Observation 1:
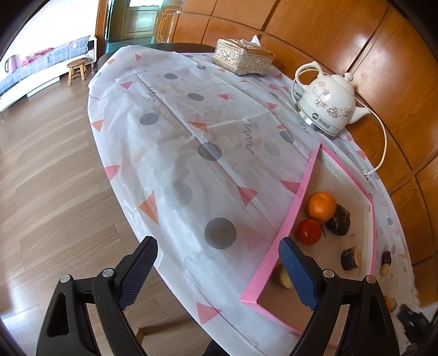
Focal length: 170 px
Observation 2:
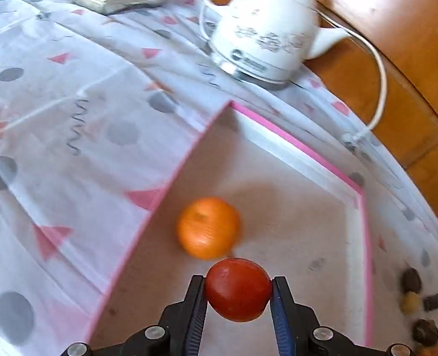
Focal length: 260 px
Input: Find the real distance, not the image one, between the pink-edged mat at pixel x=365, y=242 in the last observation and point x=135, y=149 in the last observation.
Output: Around 9.1 inches.
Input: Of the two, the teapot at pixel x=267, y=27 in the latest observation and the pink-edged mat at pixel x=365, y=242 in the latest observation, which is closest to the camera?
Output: That would be the pink-edged mat.
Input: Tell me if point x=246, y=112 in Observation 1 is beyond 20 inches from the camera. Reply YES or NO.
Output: NO
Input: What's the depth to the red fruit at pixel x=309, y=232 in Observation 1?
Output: 6.3 inches.
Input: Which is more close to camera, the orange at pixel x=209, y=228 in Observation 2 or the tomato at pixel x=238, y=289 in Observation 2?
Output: The nearer one is the tomato.
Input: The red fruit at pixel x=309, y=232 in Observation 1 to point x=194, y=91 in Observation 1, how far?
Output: About 12.0 inches apart.
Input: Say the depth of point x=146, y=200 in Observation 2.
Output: 7.2 inches, roughly.
